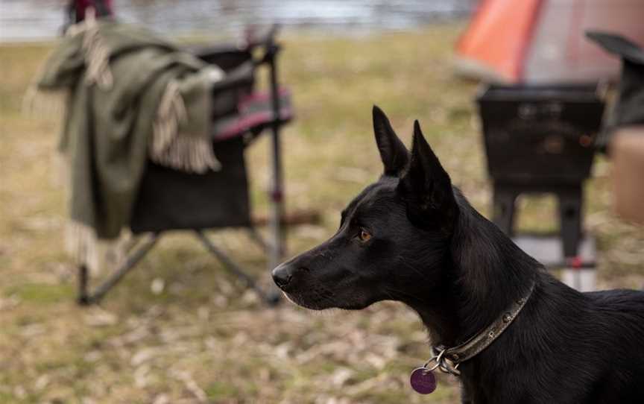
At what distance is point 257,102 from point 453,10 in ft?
70.3

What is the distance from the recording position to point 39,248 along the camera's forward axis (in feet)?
42.1

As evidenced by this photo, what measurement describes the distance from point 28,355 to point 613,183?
3.41 m

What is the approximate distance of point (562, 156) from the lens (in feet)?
32.2

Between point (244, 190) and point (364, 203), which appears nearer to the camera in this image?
point (364, 203)

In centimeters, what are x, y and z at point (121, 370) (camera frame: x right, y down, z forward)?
(-99, 84, 941)

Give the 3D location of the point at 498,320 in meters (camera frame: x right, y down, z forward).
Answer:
(0.47, 0.32, 5.12)

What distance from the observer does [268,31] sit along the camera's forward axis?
10711 millimetres

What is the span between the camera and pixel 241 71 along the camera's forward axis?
34.5 ft

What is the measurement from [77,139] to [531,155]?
7.88 feet

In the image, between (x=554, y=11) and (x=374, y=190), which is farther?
(x=554, y=11)

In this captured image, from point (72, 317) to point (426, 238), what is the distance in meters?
5.71

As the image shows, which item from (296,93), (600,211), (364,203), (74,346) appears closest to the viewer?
(364,203)

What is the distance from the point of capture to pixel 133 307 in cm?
1090

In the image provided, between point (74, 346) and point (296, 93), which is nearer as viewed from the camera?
point (74, 346)

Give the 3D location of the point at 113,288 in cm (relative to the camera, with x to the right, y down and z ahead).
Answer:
(-125, 52, 1144)

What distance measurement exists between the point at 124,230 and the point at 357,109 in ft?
28.6

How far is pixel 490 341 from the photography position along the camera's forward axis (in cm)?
512

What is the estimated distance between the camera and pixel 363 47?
86.5ft

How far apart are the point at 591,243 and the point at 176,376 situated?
295cm

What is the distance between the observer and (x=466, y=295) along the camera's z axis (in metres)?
5.13

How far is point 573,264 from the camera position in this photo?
9.25m

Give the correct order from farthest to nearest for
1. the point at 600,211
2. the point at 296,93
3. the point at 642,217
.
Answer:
the point at 296,93 > the point at 600,211 > the point at 642,217
